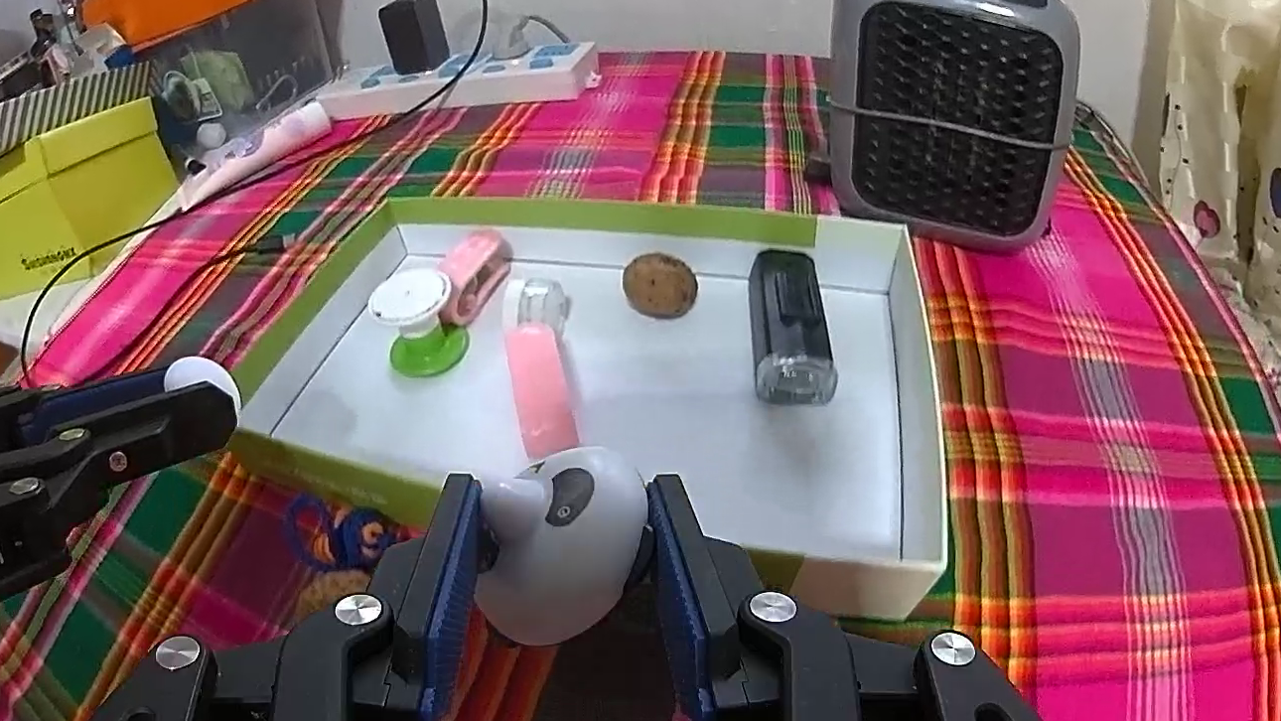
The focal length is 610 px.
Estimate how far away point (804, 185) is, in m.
0.305
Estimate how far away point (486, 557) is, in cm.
11.1
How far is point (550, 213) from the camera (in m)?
0.265
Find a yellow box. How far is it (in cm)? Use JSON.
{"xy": [89, 181], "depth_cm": 38.2}
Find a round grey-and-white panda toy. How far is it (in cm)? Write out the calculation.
Location: (569, 521)
Opposite edges: (495, 542), (638, 551)
Span in pixels = √((638 - 495)² + (551 - 542)²) = 143 px
Actual span ≈ 2.7 cm
Depth = focal length × actual span / span in pixels = 610 × 2.7 / 143 = 11.5 cm
